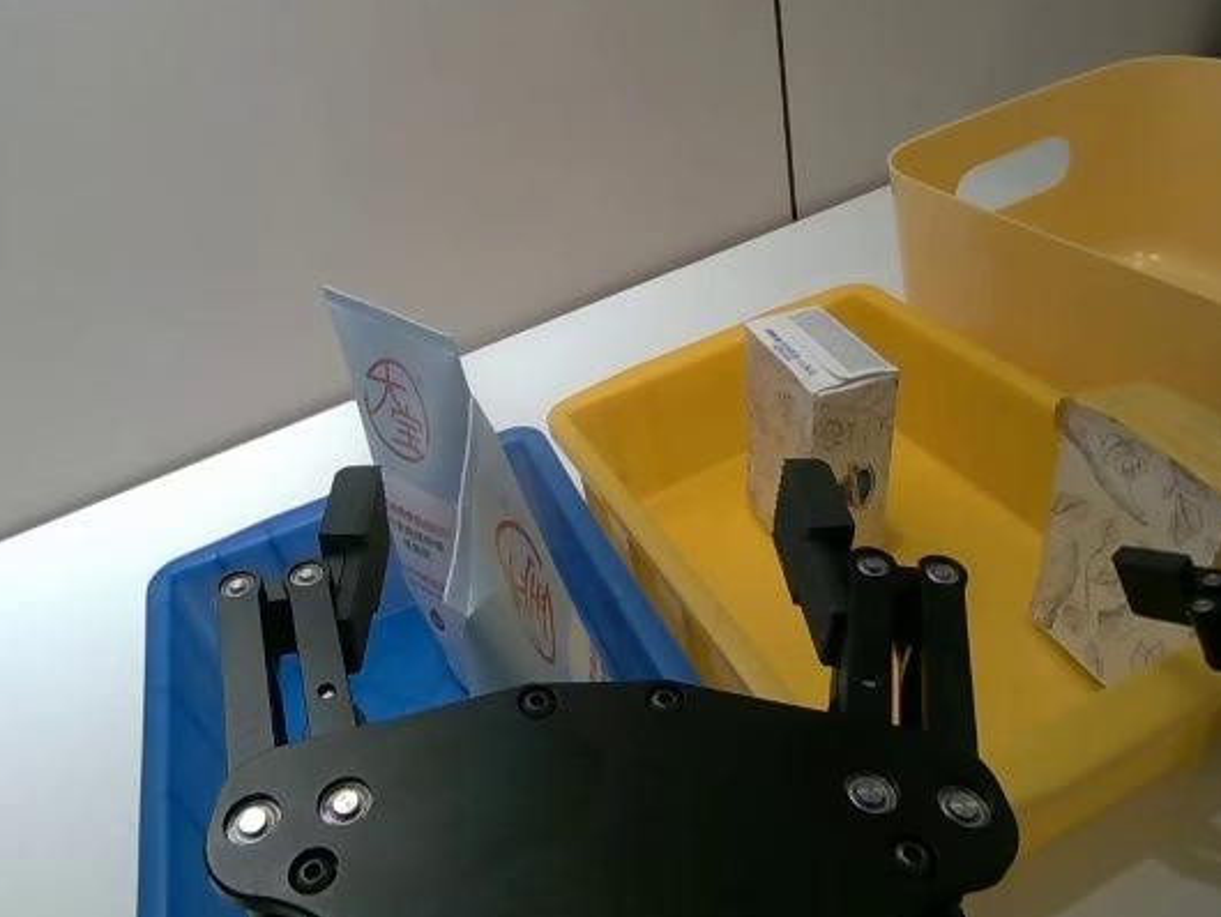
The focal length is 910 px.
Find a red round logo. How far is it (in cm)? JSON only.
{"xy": [392, 397], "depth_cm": 27.8}
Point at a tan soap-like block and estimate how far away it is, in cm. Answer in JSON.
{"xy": [821, 390], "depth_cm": 32.5}
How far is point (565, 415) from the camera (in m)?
0.404
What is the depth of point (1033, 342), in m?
0.387
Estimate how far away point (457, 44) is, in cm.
52.3
